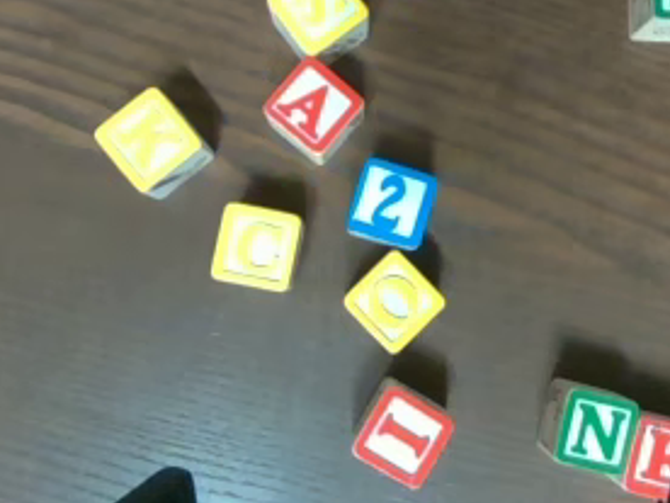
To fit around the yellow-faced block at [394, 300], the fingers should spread 2.9 centimetres.
